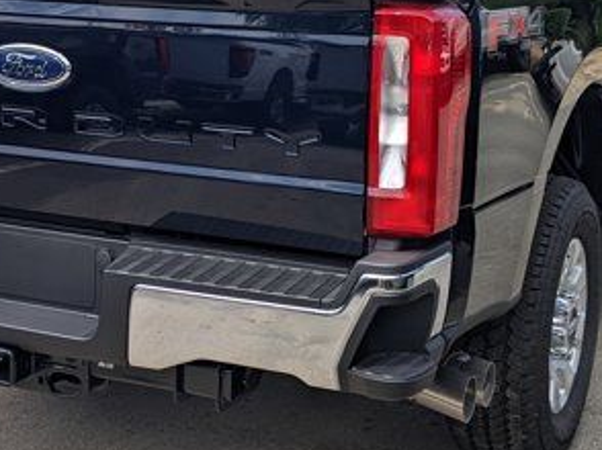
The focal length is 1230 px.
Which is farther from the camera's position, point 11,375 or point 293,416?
point 293,416

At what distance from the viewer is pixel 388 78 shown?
2688mm

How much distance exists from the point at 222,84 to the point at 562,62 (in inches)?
42.7

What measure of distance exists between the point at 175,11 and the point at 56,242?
669 mm

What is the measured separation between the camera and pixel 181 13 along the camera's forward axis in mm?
2835

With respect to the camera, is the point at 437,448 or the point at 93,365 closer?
the point at 93,365

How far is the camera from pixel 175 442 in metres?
3.96

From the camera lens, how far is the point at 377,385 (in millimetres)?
2771

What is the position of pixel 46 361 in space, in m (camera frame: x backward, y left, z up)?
(-3.20, 0.66, -0.35)

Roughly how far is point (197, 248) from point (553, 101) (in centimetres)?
109

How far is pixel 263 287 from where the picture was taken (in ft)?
9.17

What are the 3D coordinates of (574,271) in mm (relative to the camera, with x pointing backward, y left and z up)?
(-3804, -833, -138)

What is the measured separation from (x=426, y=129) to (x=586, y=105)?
4.77ft

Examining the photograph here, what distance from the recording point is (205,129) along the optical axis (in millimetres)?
2869

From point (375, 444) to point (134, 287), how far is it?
4.54ft

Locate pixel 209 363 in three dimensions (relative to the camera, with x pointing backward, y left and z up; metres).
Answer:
(-3.00, 0.22, -0.33)

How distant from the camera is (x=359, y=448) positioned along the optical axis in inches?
155

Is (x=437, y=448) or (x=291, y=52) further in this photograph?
(x=437, y=448)

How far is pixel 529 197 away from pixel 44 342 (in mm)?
1300

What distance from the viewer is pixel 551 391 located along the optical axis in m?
3.68

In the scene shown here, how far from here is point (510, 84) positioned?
10.0 feet
